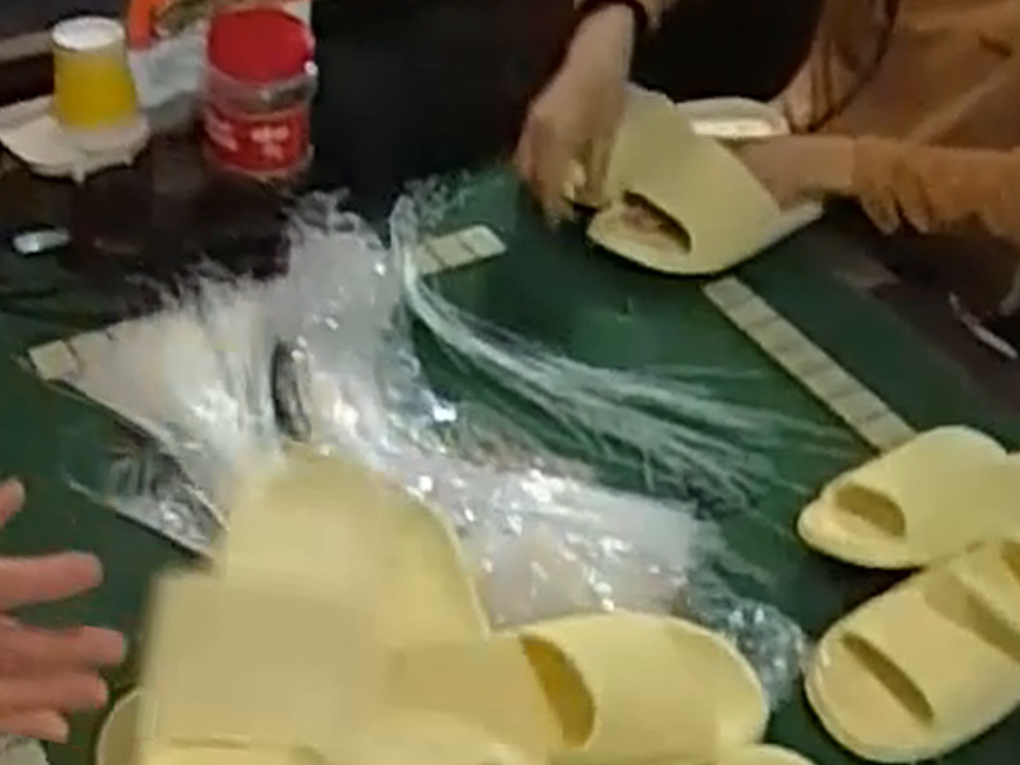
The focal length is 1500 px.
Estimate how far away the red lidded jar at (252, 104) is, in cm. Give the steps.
Edge pixels: (264, 4), (251, 181)
Actual span ≈ 14.6 cm
Span in the image = √((264 - 251)² + (181 - 4)²) = 177 px
Distance from the camera = focal length × actual span / span in the image = 1500 × 14.6 / 177 = 123.7 cm
